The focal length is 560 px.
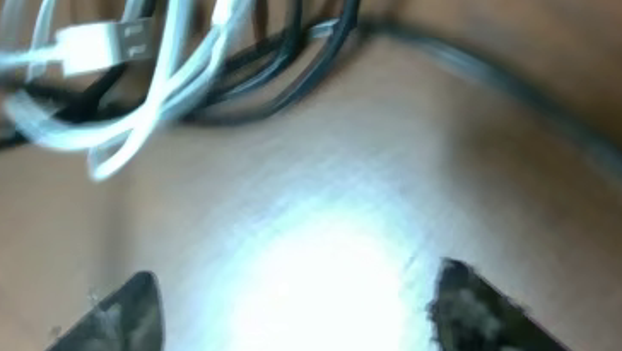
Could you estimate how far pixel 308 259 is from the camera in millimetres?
169

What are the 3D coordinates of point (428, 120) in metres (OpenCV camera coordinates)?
(0.031, -0.015, 0.151)

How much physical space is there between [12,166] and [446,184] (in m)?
0.174

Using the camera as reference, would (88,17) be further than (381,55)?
Yes

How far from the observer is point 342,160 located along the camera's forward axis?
16.2 cm

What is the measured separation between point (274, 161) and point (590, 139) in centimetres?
8.6

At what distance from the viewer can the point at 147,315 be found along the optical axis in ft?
0.275

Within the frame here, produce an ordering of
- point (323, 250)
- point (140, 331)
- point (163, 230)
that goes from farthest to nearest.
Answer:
1. point (163, 230)
2. point (323, 250)
3. point (140, 331)

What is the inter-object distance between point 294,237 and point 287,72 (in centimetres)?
5.0

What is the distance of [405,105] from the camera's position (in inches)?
6.00

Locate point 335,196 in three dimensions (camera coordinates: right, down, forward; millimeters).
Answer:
(7, 6, 164)

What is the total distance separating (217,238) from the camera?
0.600ft

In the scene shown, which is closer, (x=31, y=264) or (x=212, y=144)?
(x=212, y=144)

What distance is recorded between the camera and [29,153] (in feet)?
0.714

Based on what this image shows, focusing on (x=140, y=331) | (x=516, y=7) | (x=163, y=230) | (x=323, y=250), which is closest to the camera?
(x=140, y=331)

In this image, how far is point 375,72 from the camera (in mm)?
155

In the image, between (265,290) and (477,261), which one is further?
(265,290)

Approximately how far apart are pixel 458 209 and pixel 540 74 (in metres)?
0.040

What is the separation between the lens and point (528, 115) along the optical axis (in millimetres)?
140

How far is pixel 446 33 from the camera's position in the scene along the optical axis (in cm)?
14.6

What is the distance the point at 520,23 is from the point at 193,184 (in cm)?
11.1

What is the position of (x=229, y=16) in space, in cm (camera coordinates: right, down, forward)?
(-2.5, -5.0, 16.9)

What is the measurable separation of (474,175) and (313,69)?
5.4 cm
